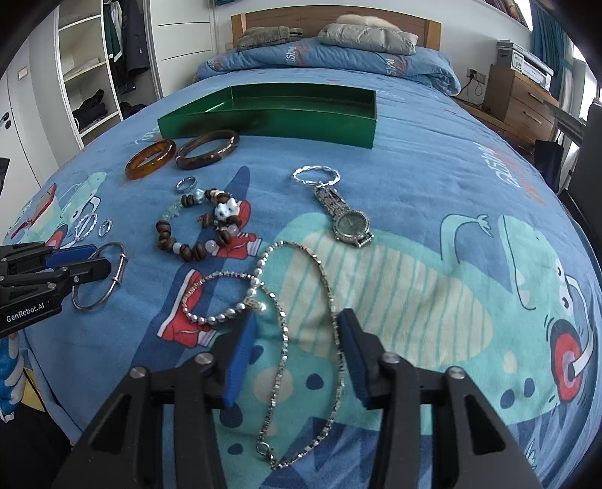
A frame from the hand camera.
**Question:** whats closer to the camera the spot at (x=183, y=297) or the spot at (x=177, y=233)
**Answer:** Going with the spot at (x=183, y=297).

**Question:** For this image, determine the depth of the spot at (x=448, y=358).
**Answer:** Close to 9.1 centimetres.

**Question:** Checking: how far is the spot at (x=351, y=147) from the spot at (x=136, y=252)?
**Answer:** That's roughly 22.3 centimetres.

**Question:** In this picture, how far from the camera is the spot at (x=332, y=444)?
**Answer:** I'd say 7.4 centimetres.

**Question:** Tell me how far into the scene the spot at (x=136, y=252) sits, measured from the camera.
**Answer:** Roughly 14.5 centimetres from the viewpoint.

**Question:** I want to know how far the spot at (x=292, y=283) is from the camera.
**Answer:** It's roughly 12.7 centimetres from the lens.

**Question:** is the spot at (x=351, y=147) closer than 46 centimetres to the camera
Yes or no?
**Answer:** Yes.

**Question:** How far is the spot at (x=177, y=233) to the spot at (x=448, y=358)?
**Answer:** They're about 18.9 centimetres apart.

